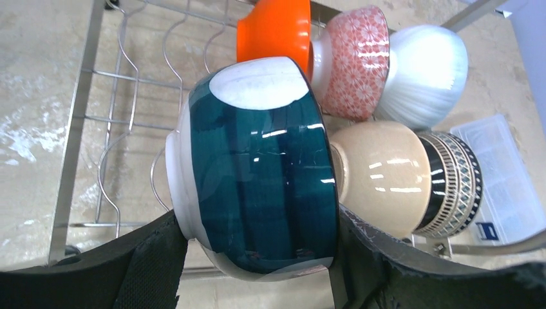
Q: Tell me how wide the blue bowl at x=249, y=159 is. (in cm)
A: 6.1 cm
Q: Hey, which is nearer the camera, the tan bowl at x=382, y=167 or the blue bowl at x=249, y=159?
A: the blue bowl
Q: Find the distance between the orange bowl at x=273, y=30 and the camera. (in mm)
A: 218 mm
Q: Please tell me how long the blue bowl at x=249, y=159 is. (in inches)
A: 3.4 in
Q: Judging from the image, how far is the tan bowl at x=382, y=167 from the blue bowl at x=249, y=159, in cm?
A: 15.4 cm
